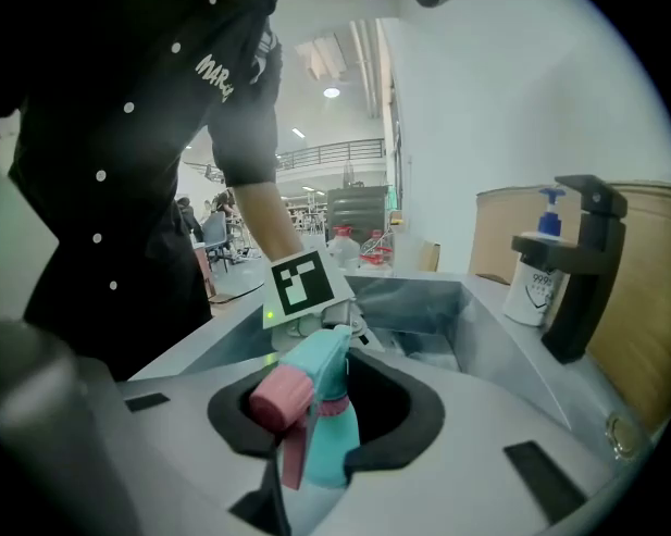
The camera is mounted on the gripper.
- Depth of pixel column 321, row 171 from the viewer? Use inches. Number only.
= 201.5
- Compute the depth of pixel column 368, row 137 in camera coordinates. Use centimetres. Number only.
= 454.5
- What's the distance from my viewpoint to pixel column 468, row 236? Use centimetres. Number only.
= 53.5
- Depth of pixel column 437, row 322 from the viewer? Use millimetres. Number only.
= 334
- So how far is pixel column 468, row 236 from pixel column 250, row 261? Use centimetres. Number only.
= 306.9
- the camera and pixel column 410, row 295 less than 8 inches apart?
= No.
